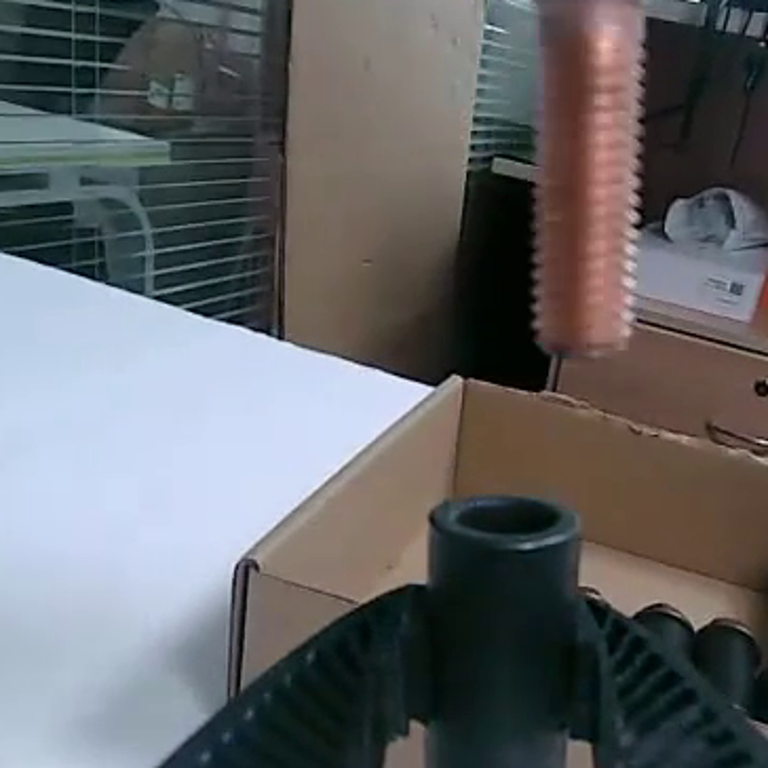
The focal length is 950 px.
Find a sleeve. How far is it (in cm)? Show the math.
Location: (505, 606)
Edges: (433, 650), (578, 653)
Size in the image = √((578 − 433)² + (653 − 650)²) = 145 px
Actual size ≈ 1.9 cm
Depth = focal length × actual size / size in the image = 950 × 1.9 / 145 = 12.4 cm
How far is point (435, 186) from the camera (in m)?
1.195
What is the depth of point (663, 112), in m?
1.169
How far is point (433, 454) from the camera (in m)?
0.318
